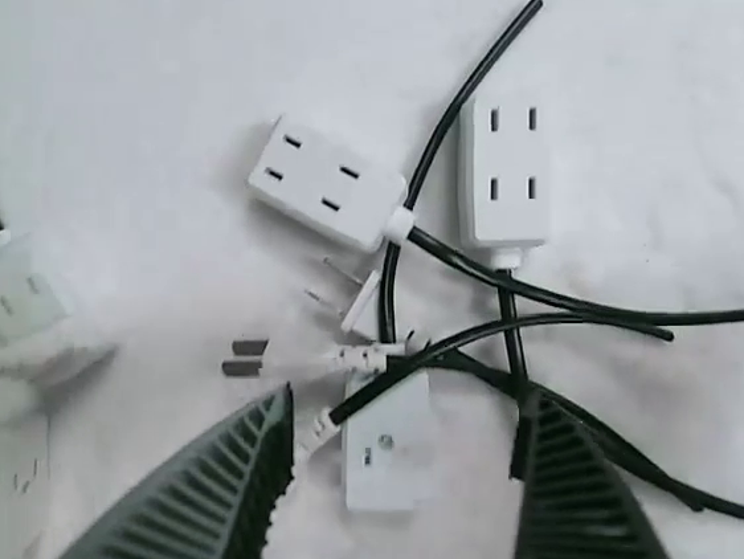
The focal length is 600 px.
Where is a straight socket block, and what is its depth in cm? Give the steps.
Position in the image: (505, 170)
Endpoints: (500, 96), (505, 244)
Size in pixels = sqrt((505 - 500)^2 + (244 - 96)^2) = 148 px
Actual size: about 4.6 cm
Distance = focal length * actual size / size in pixels = 600 * 4.6 / 148 = 18.6 cm
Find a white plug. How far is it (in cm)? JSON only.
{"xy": [355, 302], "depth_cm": 19.5}
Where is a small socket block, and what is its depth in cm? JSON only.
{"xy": [380, 452], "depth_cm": 19.4}
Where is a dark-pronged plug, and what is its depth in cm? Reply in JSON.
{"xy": [246, 368], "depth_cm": 20.6}
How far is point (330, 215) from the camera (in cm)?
18.6
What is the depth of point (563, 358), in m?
0.20
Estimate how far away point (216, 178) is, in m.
0.20
